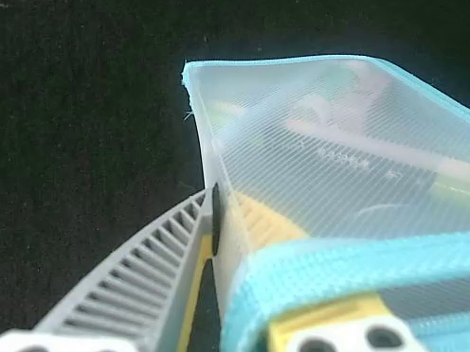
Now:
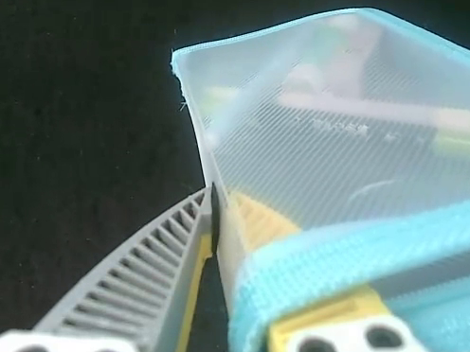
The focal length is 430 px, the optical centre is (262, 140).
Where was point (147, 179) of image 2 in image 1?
[161, 178]
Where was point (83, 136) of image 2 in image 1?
[104, 130]
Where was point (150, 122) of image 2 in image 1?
[170, 124]
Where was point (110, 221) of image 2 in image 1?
[121, 215]
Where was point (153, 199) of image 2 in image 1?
[165, 197]
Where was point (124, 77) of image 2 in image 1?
[150, 77]
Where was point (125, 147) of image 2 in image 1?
[144, 144]
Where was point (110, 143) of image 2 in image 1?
[129, 139]
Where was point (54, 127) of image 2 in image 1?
[77, 117]
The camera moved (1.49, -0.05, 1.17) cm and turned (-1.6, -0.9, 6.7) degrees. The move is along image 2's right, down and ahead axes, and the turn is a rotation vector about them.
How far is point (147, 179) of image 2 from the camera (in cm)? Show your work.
In image 1: (161, 178)
Lens distortion: small
Without the rotation = (161, 178) rotated by (1.6, 0.9, -6.7) degrees = (173, 177)
Parallax in x = 173 - 147 = 26 px
Pixels from centre = 173 - 262 = -89 px
Depth = (focal length * move right - pixels from centre * move ahead) / parallax = (430 * 1.49 - (-89) * 1.17) / 26 = (640.7 - (-104.13)) / 26 = 744.83 / 26 = 28.6 cm
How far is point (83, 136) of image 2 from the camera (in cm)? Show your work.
In image 1: (104, 130)
Lens distortion: small
Without the rotation = (104, 130) rotated by (1.6, 0.9, -6.7) degrees = (111, 136)
Parallax in x = 111 - 83 = 28 px
Pixels from centre = 111 - 262 = -151 px
Depth = (focal length * move right - pixels from centre * move ahead) / parallax = (430 * 1.49 - (-151) * 1.17) / 28 = (640.7 - (-176.67)) / 28 = 817.37 / 28 = 29.2 cm
